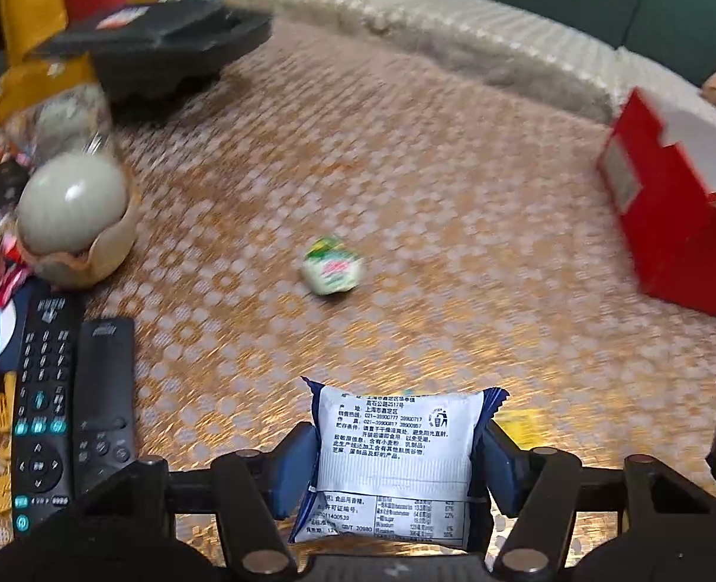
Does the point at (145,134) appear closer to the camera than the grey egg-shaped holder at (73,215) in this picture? no
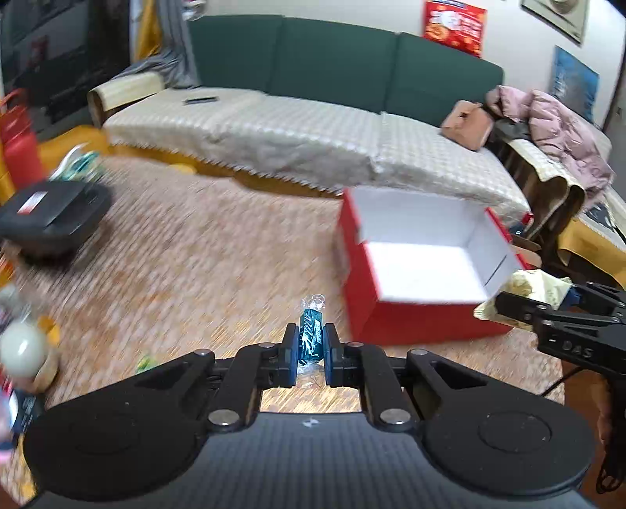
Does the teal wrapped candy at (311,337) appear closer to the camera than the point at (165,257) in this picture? yes
